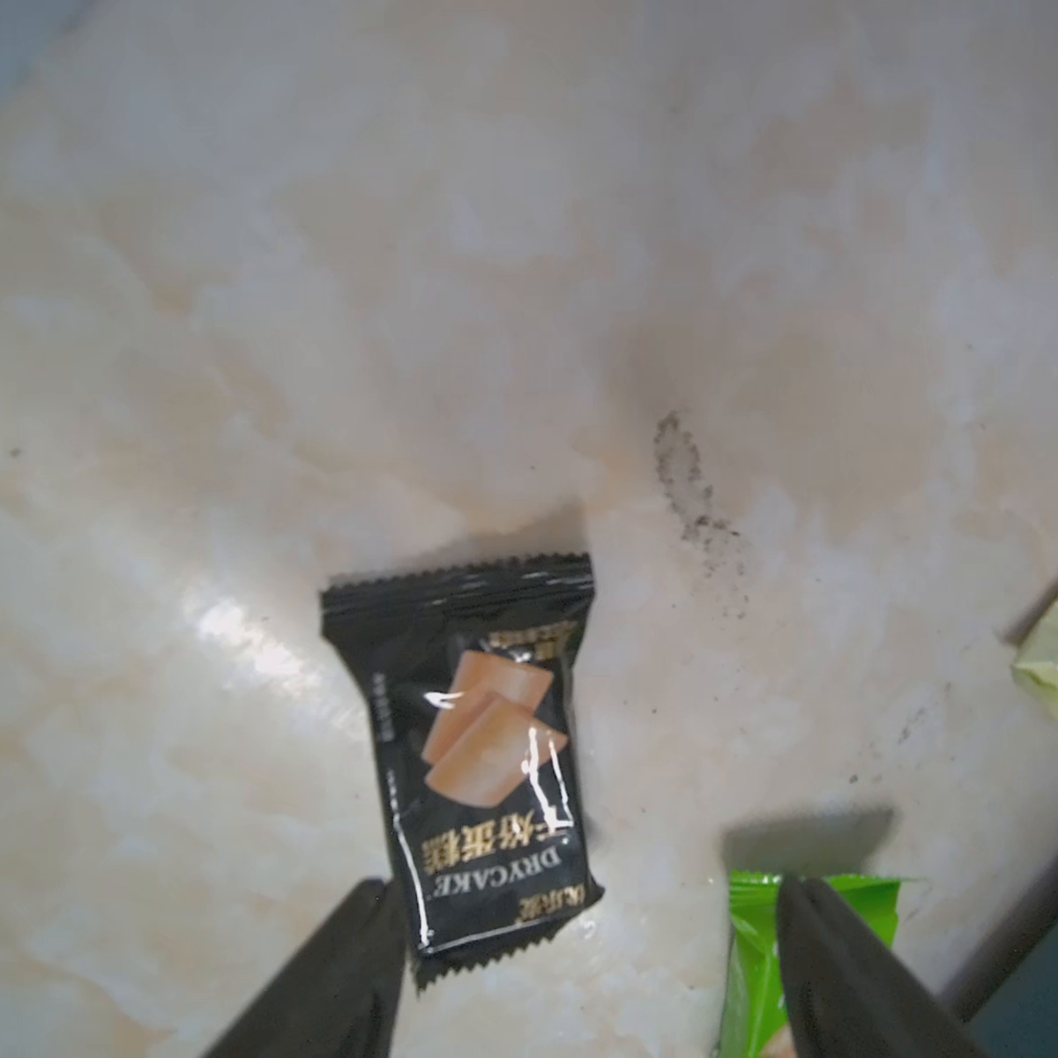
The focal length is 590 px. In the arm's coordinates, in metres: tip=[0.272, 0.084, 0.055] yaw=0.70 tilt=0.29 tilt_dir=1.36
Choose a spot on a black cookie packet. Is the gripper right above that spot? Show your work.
Black cookie packet: at (485, 761)
Going straight down, the gripper lands at: (532, 755)
Error right in the image ≈ -0.010 m
Error up in the image ≈ 0.001 m
Image right, in the arm's axes = (cos(yaw), sin(yaw)) = (cos(0.70), sin(0.70)) = (0.765, 0.644)
Image up, in the arm's axes = (-sin(yaw), cos(yaw)) = (-0.644, 0.765)
Move = error right × image right + error up × image up = -0.010 × (0.765, 0.644) + 0.001 × (-0.644, 0.765) = (-0.008, -0.006) m
Goal = tip + move = (0.272, 0.084) + (-0.008, -0.006) = (0.264, 0.078) m
Length of the move = √((-0.008)² + (-0.006)²) = 0.010 m
Lined up (within 0.02 m)? 0.010 < 0.02, so yes
